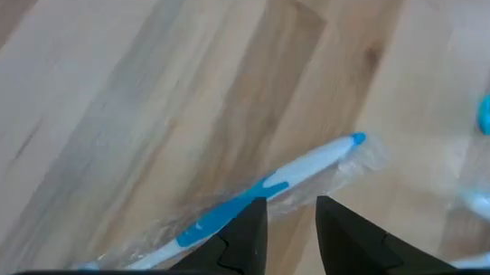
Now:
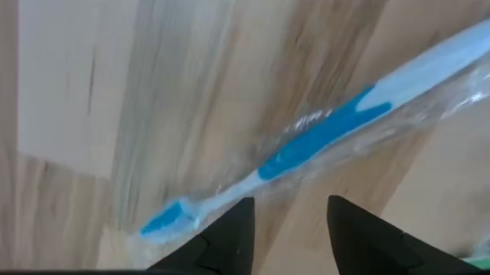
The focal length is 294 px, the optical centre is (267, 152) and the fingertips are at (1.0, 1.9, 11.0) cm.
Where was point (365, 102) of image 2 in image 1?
[269, 181]
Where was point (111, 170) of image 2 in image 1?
[4, 238]
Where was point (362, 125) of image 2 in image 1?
[268, 198]
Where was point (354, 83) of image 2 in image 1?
[261, 171]
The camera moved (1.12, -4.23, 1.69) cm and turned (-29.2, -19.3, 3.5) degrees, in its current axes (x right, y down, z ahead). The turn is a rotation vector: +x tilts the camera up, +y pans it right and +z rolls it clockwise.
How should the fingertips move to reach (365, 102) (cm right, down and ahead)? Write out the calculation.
Match in image 1: (269, 181)
Lens distortion: small
Corrected for the turn = (269, 181) rotated by (29.2, 19.3, -3.5) degrees = (376, 15)
Shift in y = 15 − 102 = -87 px
Pixels from centre = 15 − 152 = -137 px
Depth = (focal length × move down − pixels from centre × move ahead) ÷ shift = (294 × (-4.23) − (-137) × 1.69) ÷ (-87) = (-1243.62 − (-231.53)) ÷ (-87) = -1012.09 ÷ (-87) = 11.6 cm
Right of the camera = (x − centre x) × depth ÷ focal length = (365 − 267) × 11.6 ÷ 294 = 3.9 cm
Down from the camera = (y − centre y) × depth ÷ focal length = (102 − 152) × 11.6 ÷ 294 = -2.0 cm
Offset = (right, down, depth) − fingertips = (3.9, -2.0, 11.6) − (1.0, 1.9, 11.0) = (2.9, -3.9, 0.6) cm
Between the fingers? no
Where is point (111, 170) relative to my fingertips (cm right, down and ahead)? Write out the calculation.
Match in image 1: (4, 238)
Lens distortion: small
Corrected for the turn = (4, 238) rotated by (29.2, 19.3, -3.5) degrees = (149, 92)
Shift in y = 92 − 170 = -78 px
Pixels from centre = 92 − 152 = -60 px
Depth = (focal length × move down − pixels from centre × move ahead) ÷ shift = (294 × (-4.23) − (-60) × 1.69) ÷ (-78) = (-1243.62 − (-101.4)) ÷ (-78) = -1142.22 ÷ (-78) = 14.6 cm
Right of the camera = (x − centre x) × depth ÷ focal length = (111 − 267) × 14.6 ÷ 294 = -7.7 cm
Down from the camera = (y − centre y) × depth ÷ focal length = (170 − 152) × 14.6 ÷ 294 = 0.9 cm
Offset = (right, down, depth) − fingertips = (-7.7, 0.9, 14.6) − (1.0, 1.9, 11.0) = (-8.7, -1.0, 3.6) cm
Between the fingers? no
